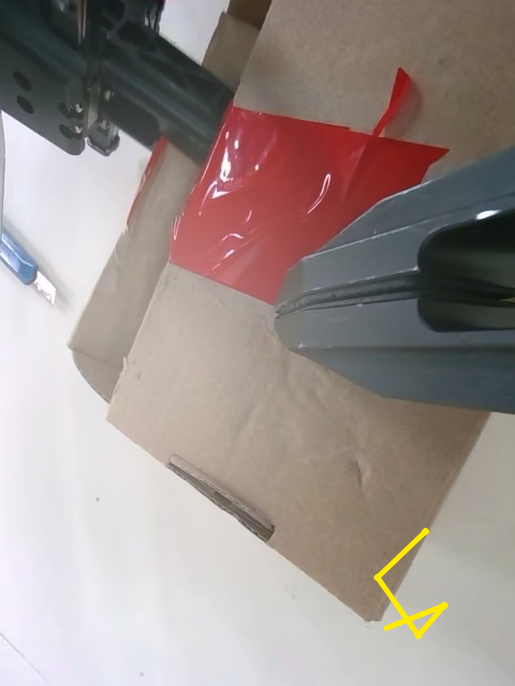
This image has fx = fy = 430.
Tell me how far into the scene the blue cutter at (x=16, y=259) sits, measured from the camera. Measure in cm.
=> 26.7
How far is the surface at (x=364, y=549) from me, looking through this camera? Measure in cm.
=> 9.1
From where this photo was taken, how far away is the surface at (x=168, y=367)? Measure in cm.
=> 11.7
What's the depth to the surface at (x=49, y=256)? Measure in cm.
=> 27.2
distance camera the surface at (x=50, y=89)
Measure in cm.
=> 12.3
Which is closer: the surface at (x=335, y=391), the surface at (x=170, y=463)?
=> surface at (x=335, y=391)
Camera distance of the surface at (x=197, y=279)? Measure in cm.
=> 11.4
